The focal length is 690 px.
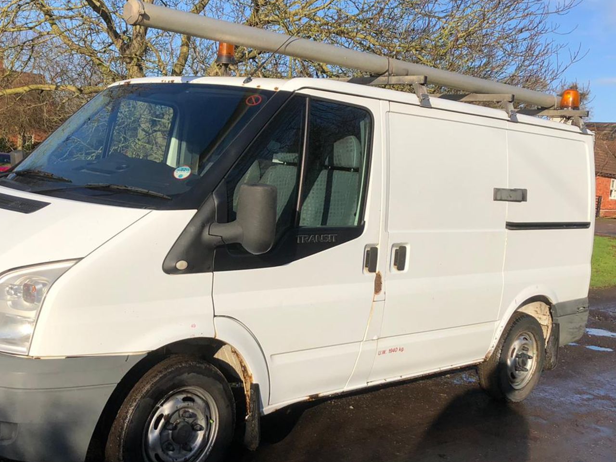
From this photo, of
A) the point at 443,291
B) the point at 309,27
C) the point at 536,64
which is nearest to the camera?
the point at 443,291

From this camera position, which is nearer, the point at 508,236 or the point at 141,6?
the point at 141,6

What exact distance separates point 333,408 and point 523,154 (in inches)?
101

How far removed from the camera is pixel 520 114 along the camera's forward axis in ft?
19.4

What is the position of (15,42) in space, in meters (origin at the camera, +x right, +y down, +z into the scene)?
(-4.26, -2.74, 10.01)

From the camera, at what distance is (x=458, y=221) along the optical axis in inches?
198

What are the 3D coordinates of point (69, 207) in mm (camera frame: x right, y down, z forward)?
(-1235, -123, 3542)

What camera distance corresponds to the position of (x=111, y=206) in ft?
11.5

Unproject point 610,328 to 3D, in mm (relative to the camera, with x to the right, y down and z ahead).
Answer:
(4364, 1413, 10196)

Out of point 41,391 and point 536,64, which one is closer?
point 41,391

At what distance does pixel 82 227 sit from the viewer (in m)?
3.35

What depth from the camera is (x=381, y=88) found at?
4.78 m

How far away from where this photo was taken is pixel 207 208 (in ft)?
11.8

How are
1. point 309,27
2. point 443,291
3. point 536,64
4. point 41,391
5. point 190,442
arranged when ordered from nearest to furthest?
point 41,391 < point 190,442 < point 443,291 < point 309,27 < point 536,64

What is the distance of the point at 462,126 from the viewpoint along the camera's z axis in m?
5.13

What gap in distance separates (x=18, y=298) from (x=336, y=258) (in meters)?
1.84

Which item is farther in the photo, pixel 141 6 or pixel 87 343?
pixel 141 6

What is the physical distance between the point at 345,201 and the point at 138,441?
1858 millimetres

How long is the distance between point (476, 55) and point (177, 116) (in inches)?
309

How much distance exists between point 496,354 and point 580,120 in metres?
2.49

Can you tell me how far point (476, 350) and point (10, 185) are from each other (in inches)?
143

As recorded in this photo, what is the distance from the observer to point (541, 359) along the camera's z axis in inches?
248

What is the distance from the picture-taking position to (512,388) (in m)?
6.10
